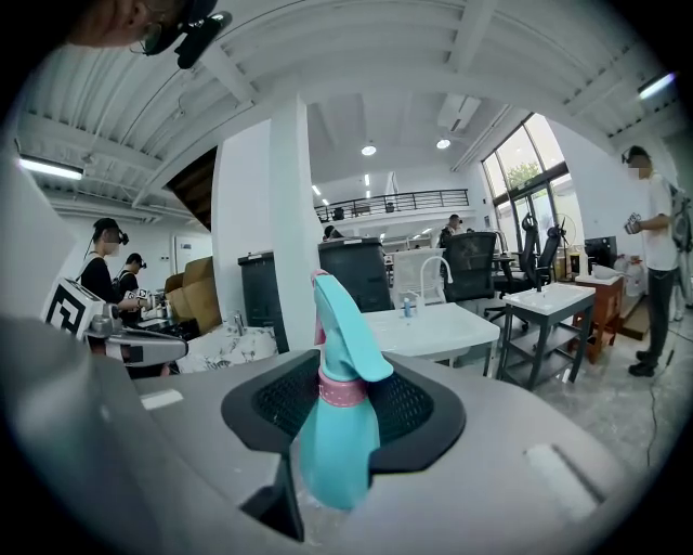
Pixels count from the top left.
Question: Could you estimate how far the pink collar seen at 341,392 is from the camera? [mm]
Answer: approximately 89 millimetres

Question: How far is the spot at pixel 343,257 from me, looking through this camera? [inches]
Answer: approximately 47.4 inches

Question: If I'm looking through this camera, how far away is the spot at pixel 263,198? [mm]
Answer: approximately 1846 millimetres

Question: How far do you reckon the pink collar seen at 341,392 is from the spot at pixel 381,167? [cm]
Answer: approximately 707.3 centimetres

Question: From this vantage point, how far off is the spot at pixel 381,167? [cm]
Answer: approximately 565.1 centimetres

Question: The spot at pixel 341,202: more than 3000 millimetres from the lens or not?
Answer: yep

